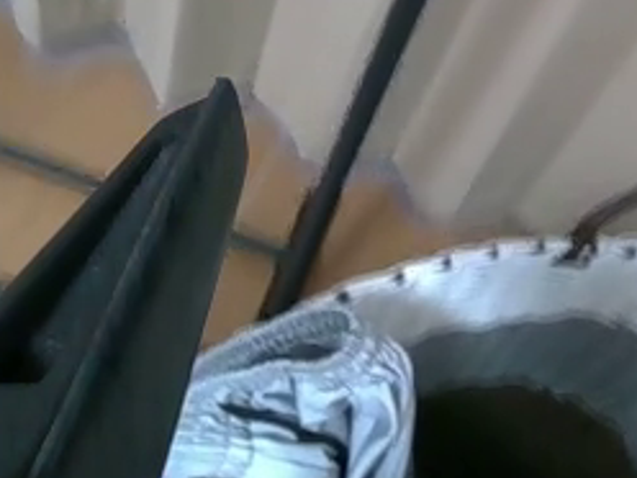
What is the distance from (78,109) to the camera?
1.027m

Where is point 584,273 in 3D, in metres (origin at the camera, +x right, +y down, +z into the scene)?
(0.200, 0.028, 0.617)

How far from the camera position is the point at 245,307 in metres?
0.983

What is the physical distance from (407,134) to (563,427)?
1.399 ft

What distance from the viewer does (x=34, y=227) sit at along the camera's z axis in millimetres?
961

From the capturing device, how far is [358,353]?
1.444 feet

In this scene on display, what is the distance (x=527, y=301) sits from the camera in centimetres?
65.5

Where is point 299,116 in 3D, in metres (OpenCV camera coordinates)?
(-0.021, -0.153, 1.075)

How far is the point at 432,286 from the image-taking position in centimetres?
56.9

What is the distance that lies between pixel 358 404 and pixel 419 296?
13.8 centimetres

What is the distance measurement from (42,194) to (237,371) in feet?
1.913

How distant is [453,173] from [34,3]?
52.7 cm

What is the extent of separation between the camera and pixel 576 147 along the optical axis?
3.384 ft

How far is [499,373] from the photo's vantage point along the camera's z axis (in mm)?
819

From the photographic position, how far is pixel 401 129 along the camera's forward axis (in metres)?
1.096

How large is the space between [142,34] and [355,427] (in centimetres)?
74.0

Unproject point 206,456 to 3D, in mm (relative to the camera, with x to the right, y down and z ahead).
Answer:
(-53, 109, 460)
